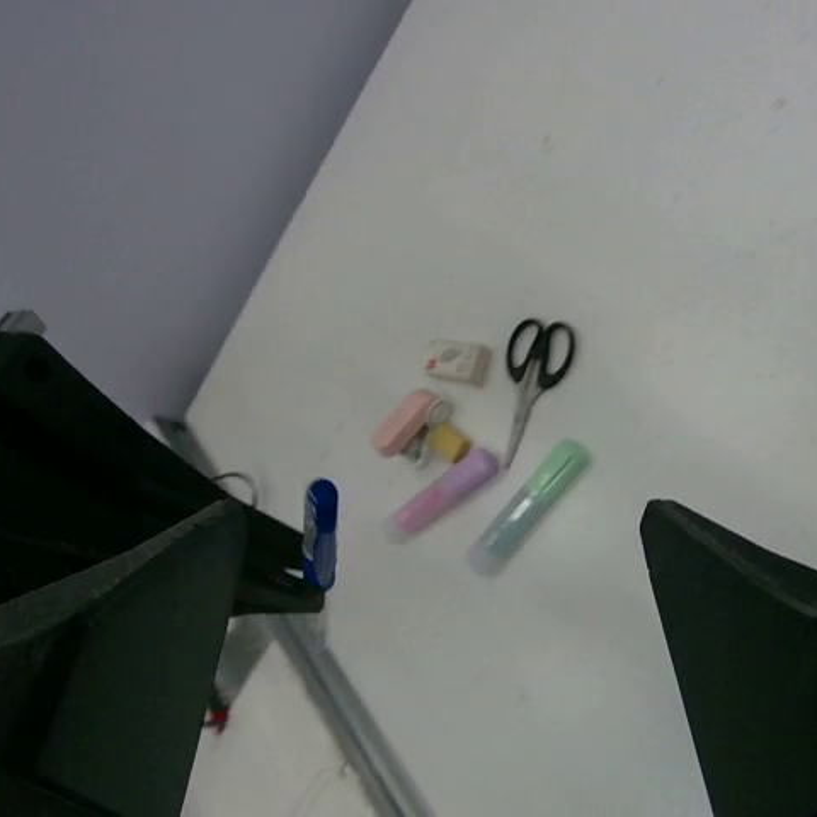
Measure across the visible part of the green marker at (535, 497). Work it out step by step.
True size ≈ 12.3 cm
Opposite edges: (477, 569), (579, 444)
Size in the image = √((579 − 477)² + (569 − 444)²) = 161 px
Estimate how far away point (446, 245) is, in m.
0.605
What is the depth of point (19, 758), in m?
0.071
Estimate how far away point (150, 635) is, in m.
0.102
